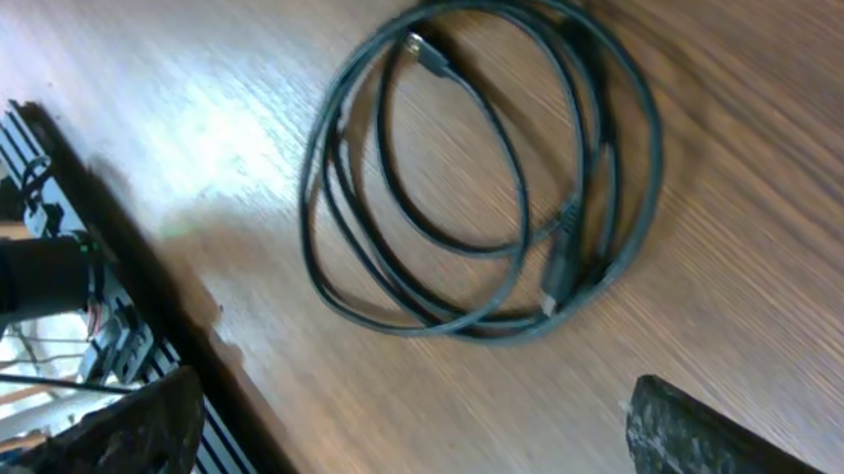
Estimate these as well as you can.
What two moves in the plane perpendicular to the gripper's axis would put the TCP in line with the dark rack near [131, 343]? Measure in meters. It's 0.226m left and 0.176m down in the gripper's frame.
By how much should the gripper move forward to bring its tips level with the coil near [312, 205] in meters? Estimated 0.221m.
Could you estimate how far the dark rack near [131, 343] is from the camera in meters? 0.380m or so.
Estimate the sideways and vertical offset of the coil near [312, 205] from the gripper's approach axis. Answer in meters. The sideways and vertical offset from the gripper's axis to the coil near [312, 205] is 0.071m left and 0.054m down.
